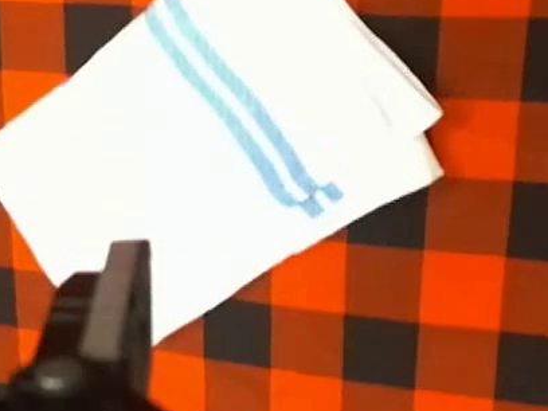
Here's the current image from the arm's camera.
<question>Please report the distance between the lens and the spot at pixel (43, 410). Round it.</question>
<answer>Roughly 0.11 meters.</answer>
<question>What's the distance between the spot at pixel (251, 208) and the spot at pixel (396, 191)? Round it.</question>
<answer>It's about 0.08 meters.</answer>
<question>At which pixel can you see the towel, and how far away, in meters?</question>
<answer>(176, 148), 0.53 meters</answer>
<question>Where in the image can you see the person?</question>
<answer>There isn't a person in this view.</answer>
